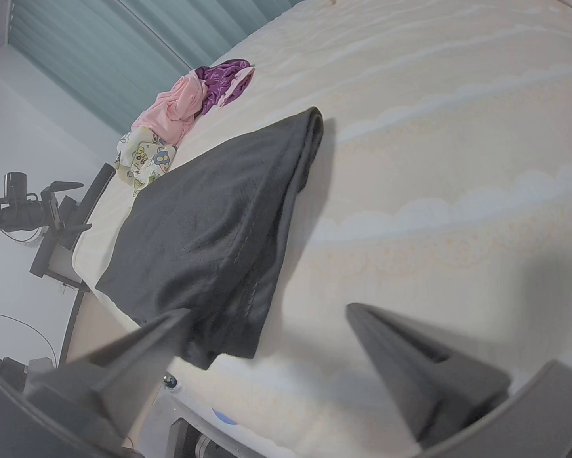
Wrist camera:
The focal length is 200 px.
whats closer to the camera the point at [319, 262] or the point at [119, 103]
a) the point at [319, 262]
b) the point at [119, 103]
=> a
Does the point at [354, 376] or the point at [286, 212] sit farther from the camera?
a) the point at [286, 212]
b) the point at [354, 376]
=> a
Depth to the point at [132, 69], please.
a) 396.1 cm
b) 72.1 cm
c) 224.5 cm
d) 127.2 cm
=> d
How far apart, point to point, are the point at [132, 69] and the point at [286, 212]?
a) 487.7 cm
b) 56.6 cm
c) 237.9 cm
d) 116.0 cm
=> c
